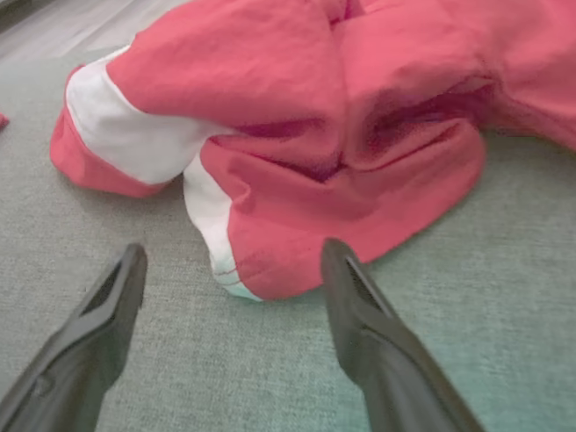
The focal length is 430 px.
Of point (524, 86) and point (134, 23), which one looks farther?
point (134, 23)

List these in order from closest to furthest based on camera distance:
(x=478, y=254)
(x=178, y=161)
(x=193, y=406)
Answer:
(x=193, y=406)
(x=478, y=254)
(x=178, y=161)

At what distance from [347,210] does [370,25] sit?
2.84 inches

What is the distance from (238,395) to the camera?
5.22 inches

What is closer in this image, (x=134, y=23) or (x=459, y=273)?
(x=459, y=273)

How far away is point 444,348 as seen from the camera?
13.4 cm

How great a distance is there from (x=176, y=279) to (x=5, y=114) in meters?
0.251

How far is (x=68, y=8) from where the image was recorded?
234.0cm

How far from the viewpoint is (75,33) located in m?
1.902

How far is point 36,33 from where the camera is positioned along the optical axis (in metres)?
2.039

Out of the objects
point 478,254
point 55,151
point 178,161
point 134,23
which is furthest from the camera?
point 134,23

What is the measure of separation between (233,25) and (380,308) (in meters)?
0.117

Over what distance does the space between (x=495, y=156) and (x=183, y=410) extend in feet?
0.503

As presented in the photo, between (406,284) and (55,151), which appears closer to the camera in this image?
(406,284)

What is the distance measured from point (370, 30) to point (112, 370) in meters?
0.148

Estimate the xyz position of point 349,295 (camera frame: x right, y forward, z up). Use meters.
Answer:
(0.012, 0.091, -0.016)

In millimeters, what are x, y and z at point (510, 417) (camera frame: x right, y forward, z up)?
(58, 120, -53)

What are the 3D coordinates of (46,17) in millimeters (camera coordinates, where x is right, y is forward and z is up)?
(-1376, 2312, 1143)

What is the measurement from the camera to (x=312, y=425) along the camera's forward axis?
125 mm

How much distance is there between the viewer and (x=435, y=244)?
0.523ft

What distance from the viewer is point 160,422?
0.130m

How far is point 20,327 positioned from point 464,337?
161 mm

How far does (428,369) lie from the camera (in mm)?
76
